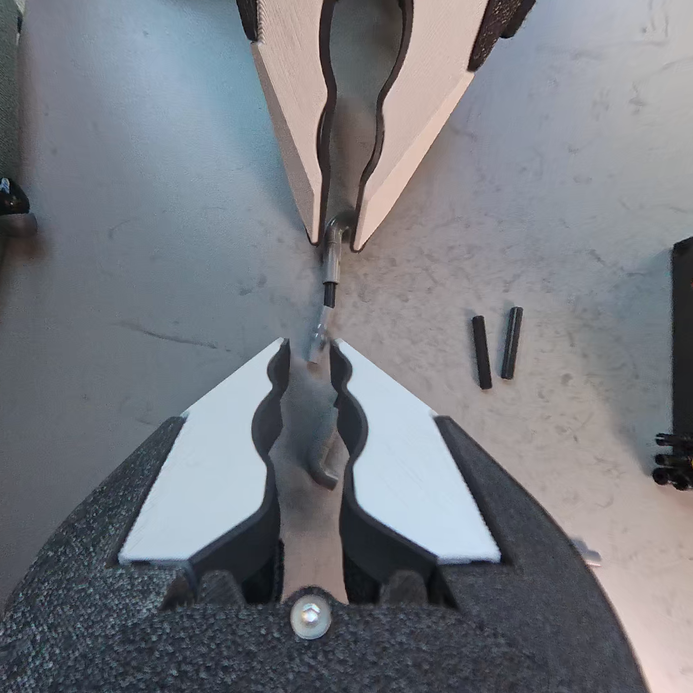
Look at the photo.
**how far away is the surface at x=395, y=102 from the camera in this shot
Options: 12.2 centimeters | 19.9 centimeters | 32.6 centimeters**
12.2 centimeters

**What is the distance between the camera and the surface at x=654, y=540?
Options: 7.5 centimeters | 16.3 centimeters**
16.3 centimeters

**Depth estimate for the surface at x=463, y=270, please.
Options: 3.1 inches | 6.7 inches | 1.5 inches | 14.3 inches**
6.7 inches

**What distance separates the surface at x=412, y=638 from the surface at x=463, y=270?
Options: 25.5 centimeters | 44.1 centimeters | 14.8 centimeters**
14.8 centimeters

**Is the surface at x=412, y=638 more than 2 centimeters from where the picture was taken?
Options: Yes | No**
Yes

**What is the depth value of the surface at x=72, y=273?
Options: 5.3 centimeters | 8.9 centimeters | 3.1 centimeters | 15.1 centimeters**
15.1 centimeters

